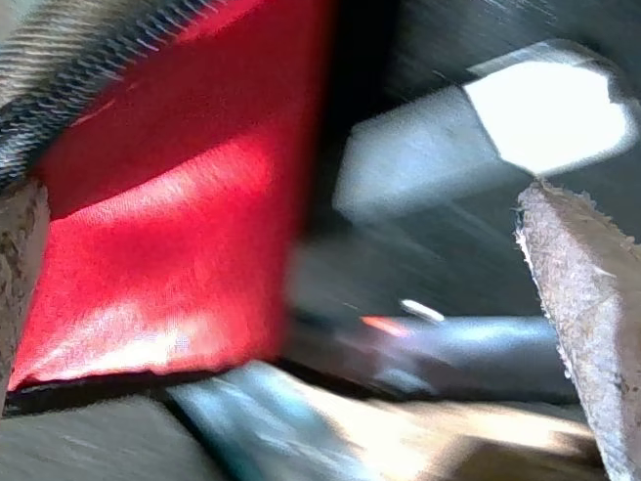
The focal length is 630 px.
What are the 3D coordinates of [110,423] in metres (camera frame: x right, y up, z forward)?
(-0.234, -0.205, 0.675)

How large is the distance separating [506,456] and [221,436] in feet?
1.126

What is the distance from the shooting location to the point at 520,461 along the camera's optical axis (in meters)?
0.569

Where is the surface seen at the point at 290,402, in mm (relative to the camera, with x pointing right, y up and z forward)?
(-36, -183, 715)

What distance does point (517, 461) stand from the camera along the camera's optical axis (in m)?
0.571

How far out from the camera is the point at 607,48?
15.4cm

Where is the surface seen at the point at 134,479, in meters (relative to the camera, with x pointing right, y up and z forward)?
(-0.211, -0.271, 0.689)

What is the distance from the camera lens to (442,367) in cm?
26.6

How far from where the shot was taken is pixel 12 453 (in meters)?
0.592

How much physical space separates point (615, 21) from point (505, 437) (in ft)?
1.540

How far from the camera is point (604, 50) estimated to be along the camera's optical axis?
15.4cm

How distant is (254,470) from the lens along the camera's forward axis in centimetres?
79.2

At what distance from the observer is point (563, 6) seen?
152 mm

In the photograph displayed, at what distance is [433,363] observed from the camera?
26.6cm
